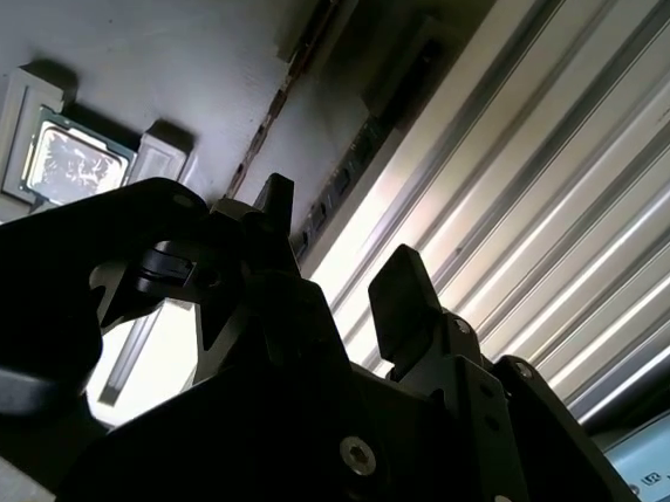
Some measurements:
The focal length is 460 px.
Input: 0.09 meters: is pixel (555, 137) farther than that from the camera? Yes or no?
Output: yes
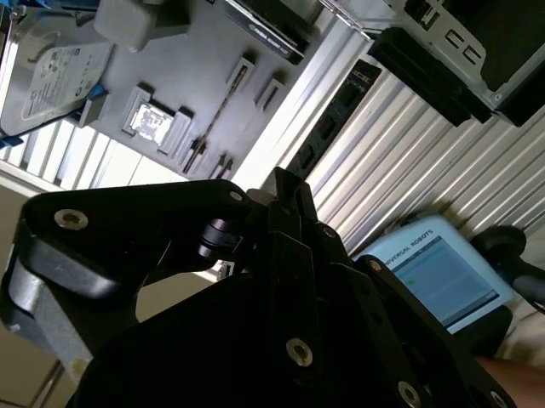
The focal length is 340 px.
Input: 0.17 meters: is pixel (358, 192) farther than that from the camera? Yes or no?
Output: yes
